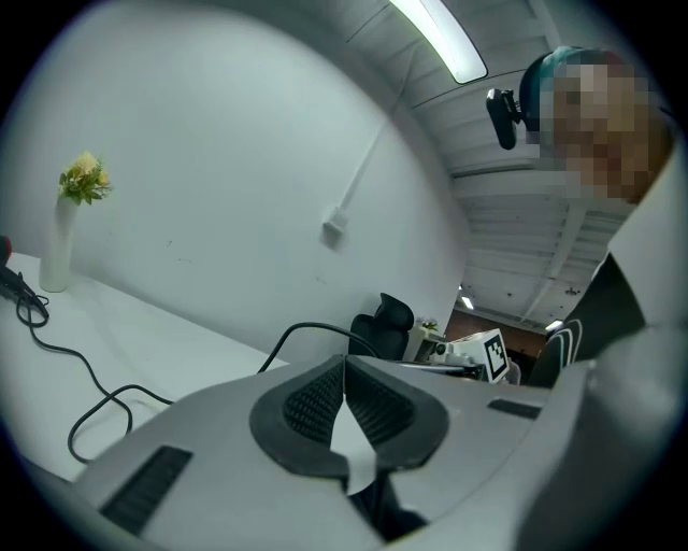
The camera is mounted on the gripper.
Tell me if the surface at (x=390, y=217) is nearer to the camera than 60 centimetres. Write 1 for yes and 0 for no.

0

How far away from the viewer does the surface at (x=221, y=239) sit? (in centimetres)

48.1 centimetres, roughly.

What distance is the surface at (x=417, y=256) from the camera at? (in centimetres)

The surface at (x=417, y=256) sits about 116.9 centimetres away.

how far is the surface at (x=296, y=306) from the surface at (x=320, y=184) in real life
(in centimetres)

They're about 54.5 centimetres apart.

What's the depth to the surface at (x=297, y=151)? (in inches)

22.5 inches.

